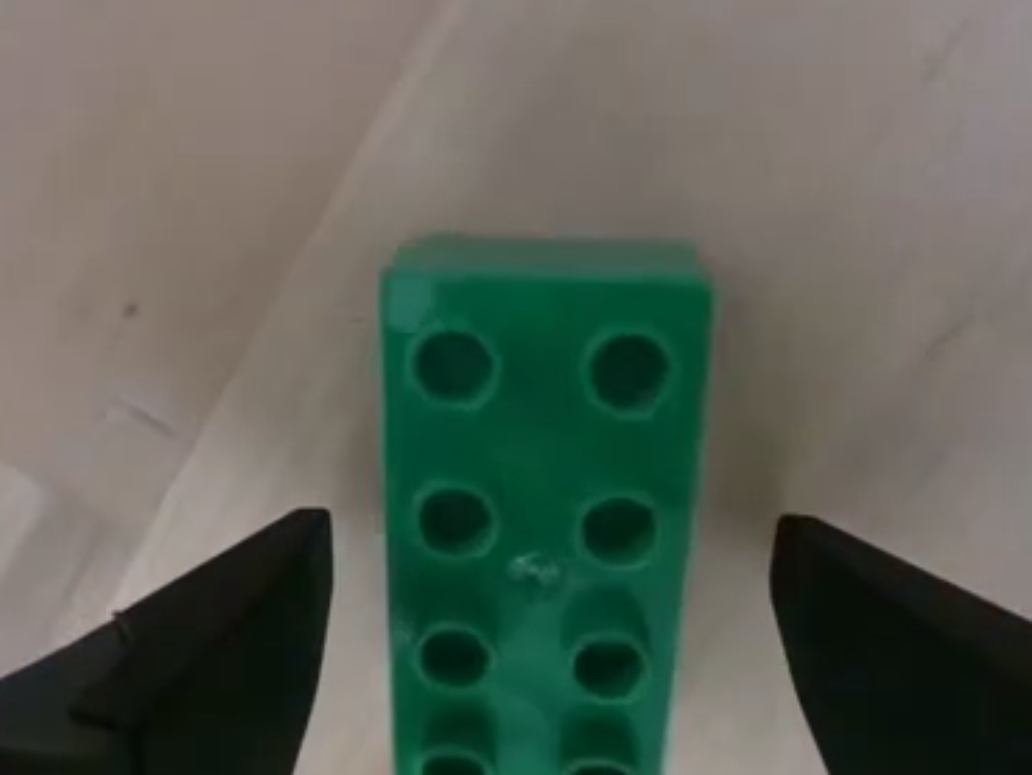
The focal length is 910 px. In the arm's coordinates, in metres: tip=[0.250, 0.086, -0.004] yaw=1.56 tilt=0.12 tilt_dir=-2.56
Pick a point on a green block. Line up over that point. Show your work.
Green block: pixel (541, 527)
Spot straight below the gripper: (556, 555)
Gap right in the picture ≈ -0.002 m
Gap up in the picture ≈ 0.008 m
Picture right, in the arm's axes = (cos(yaw), sin(yaw)) = (cos(1.56), sin(1.56)) = (0.011, 1.000)
Picture up, in the arm's axes = (-sin(yaw), cos(yaw)) = (-1.000, 0.011)
Move = gap right * picture right + gap up * picture up = -0.002 * (0.011, 1.000) + 0.008 * (-1.000, 0.011) = (-0.008, -0.002) m
New position = tip + move = (0.250, 0.086) + (-0.008, -0.002) = (0.242, 0.084) m
Distance to move = sqrt((-0.008)^2 + (-0.002)^2) = 0.008 m
Lined up before moving (within 0.02 m)? 0.008 < 0.02, so yes
